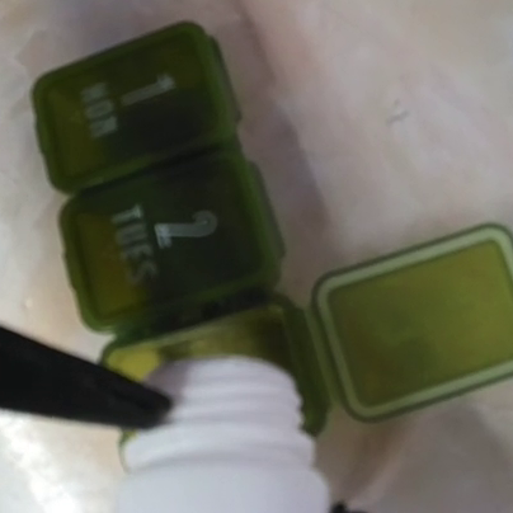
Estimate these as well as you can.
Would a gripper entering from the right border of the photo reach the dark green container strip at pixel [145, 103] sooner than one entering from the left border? no
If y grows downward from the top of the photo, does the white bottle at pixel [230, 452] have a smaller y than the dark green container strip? no
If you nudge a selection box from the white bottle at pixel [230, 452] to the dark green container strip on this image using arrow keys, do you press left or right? left
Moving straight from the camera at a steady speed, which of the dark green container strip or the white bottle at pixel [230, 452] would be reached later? the dark green container strip
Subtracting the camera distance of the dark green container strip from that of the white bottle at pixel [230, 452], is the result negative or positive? negative
